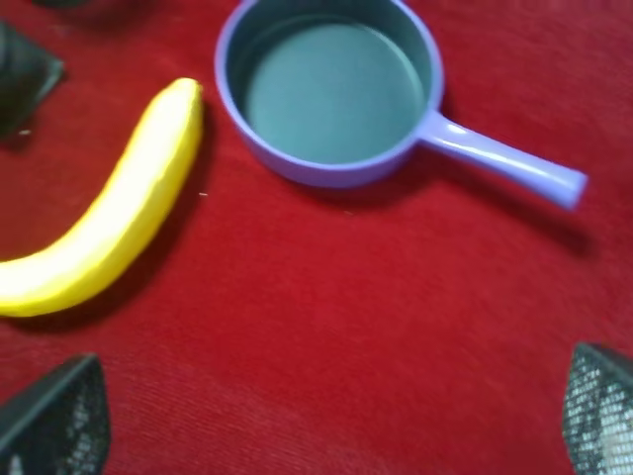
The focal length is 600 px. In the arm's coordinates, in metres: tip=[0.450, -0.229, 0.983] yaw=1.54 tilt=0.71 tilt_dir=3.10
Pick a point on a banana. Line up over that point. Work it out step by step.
Banana: at (109, 228)
Spot straight below the gripper: (302, 421)
Gap right in the image: about -0.113 m
Gap up in the image: about 0.108 m
Image right, in the arm's axes = (cos(yaw), sin(yaw)) = (cos(1.54), sin(1.54)) = (0.031, 1.000)
Image up, in the arm's axes = (-sin(yaw), cos(yaw)) = (-1.000, 0.031)
Move = gap right * image right + gap up * image up = -0.113 * (0.031, 1.000) + 0.108 * (-1.000, 0.031) = (-0.112, -0.110) m
New position = tip + move = (0.450, -0.229) + (-0.112, -0.110) = (0.338, -0.339) m
Distance to move = sqrt((-0.112)^2 + (-0.110)^2) = 0.157 m
Already lined up (within 0.02 m)? 0.157 >= 0.02, so no
